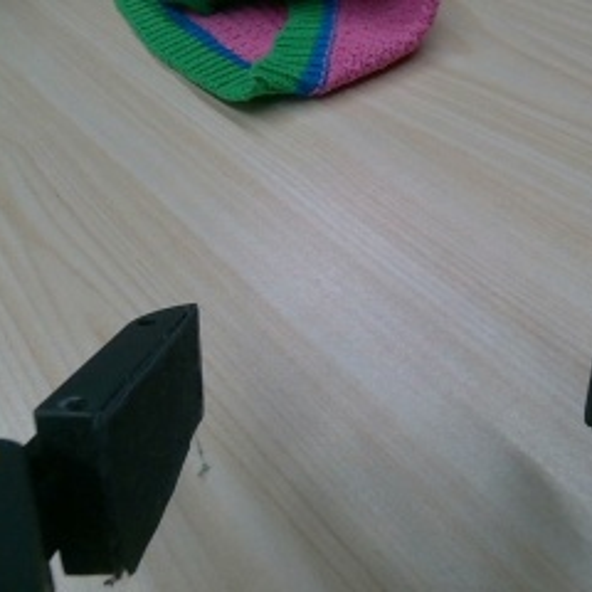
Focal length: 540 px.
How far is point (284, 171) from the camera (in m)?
0.18
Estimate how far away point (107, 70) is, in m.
0.22
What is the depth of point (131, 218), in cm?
17.1
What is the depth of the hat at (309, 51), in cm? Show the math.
Real size ≈ 11.0 cm
Opposite edges: (149, 51), (415, 51)
Apparent size = 415 − 149 = 266 px
Depth = focal length × real size ÷ apparent size = 540 × 11.0 ÷ 266 = 22.3 cm
